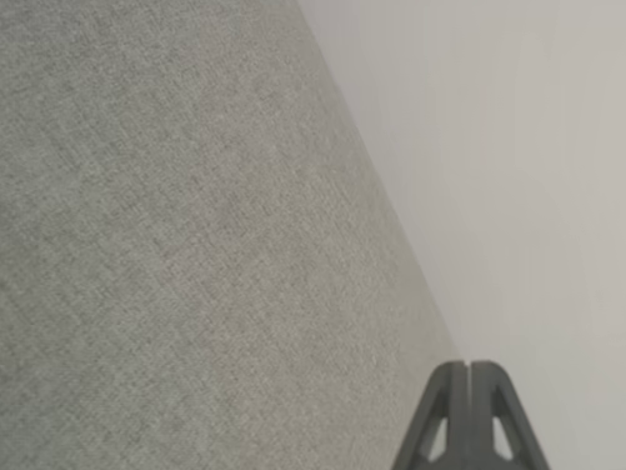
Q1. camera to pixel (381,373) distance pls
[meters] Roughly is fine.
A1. approximately 0.32 m

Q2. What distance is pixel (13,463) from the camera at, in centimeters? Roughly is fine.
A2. approximately 16 cm

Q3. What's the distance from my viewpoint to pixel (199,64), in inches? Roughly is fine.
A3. approximately 11 in

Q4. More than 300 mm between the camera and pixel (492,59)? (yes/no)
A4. yes

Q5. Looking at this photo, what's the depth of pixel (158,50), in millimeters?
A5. approximately 257 mm

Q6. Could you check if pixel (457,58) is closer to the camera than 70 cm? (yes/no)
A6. yes

